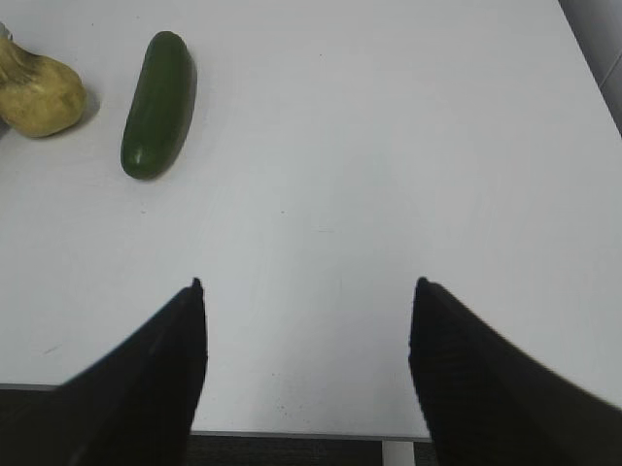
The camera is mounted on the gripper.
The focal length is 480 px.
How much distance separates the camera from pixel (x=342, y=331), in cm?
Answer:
About 34.5 centimetres.
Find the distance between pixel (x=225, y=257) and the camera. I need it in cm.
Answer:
About 37.7 centimetres.
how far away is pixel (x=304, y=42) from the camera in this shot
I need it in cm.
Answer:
About 52.6 centimetres.
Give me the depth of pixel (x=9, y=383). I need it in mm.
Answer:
About 321 millimetres.
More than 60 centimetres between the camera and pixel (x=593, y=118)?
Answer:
No.
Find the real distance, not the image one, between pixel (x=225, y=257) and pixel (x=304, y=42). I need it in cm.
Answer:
About 27.6 centimetres.
